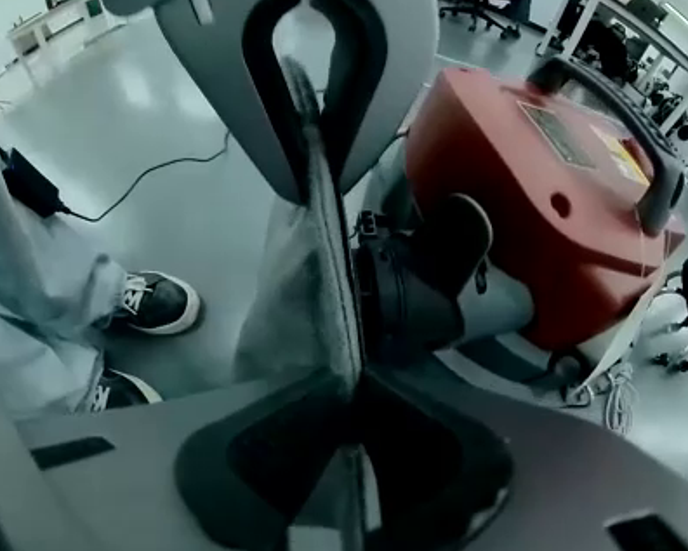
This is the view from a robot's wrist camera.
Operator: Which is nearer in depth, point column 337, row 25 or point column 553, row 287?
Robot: Point column 337, row 25.
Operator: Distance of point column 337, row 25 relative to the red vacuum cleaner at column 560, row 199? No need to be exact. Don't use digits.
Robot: Twelve centimetres.
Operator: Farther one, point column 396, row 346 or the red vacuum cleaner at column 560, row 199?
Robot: Point column 396, row 346.
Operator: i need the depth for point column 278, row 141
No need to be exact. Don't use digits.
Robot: Nine centimetres.
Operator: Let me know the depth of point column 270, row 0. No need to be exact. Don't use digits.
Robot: Five centimetres.
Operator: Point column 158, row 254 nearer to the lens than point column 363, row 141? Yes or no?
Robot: No.
